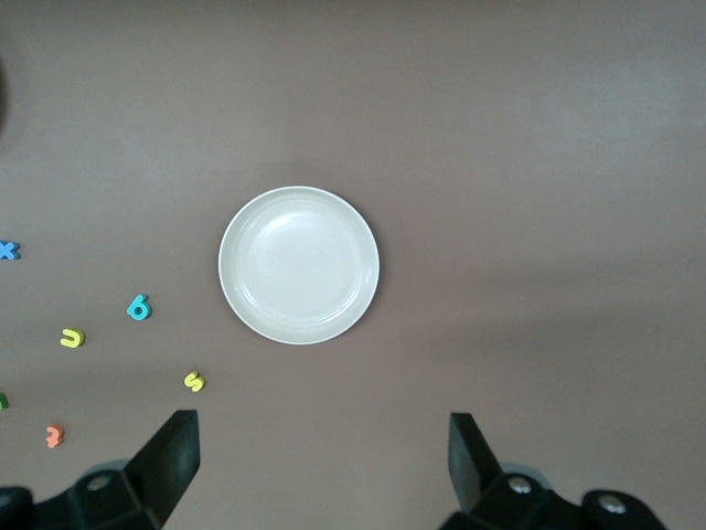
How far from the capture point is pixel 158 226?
0.547 metres

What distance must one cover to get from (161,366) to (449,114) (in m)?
0.500

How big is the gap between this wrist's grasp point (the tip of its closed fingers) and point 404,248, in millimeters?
401

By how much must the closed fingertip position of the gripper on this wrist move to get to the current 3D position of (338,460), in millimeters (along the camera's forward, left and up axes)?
(434, 14, -213)

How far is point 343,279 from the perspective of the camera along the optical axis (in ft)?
1.800

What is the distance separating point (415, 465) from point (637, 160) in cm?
49.7

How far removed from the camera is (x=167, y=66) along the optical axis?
1.691 feet

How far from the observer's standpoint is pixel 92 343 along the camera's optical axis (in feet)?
1.878

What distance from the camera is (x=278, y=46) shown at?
1.678ft

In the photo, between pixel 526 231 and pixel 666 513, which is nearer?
pixel 526 231

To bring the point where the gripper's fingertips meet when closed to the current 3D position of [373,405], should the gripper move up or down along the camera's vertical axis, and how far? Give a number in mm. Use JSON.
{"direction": "down", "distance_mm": 130}

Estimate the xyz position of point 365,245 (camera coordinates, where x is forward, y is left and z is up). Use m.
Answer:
(0.532, -0.012, 0.026)

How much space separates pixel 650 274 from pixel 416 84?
15.34 inches

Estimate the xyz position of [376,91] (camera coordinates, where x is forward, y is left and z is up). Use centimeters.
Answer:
(51.9, -2.6, 21.4)

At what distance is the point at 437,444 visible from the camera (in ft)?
1.942

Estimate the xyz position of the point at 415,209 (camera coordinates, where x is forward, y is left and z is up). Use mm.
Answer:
(541, -75, 73)

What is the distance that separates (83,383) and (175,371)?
13.2 cm

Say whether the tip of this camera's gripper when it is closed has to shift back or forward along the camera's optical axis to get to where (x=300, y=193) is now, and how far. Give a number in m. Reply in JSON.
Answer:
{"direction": "forward", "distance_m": 0.357}

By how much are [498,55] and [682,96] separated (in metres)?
0.233

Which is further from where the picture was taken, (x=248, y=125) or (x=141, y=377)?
(x=141, y=377)

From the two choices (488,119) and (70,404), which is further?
(70,404)

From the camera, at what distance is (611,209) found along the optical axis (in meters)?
0.540

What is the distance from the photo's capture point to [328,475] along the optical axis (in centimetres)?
60.1

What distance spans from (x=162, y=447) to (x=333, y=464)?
0.527 metres

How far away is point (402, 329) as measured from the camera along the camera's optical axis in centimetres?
56.6
